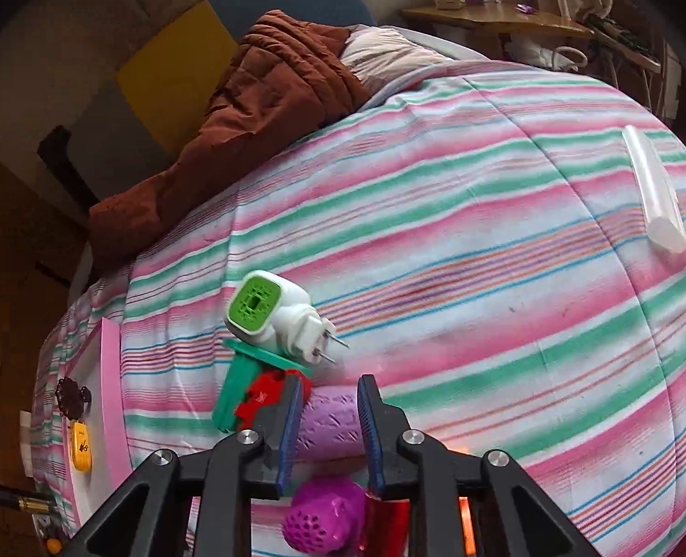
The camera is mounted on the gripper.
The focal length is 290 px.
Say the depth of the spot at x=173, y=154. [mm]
749
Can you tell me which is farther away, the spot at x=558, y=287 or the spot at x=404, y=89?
spot at x=404, y=89
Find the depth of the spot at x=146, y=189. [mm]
331
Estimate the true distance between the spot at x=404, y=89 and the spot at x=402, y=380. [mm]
374
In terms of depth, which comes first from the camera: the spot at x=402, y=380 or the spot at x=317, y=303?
spot at x=402, y=380
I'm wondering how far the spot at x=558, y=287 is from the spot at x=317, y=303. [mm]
175
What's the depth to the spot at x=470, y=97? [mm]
272
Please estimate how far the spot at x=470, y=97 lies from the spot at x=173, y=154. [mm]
869
